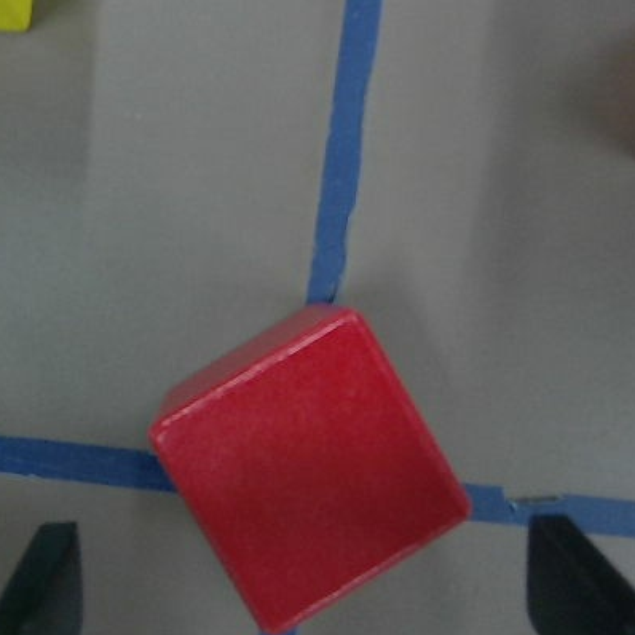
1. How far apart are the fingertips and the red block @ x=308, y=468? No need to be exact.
The red block @ x=308, y=468 is 1 in away.
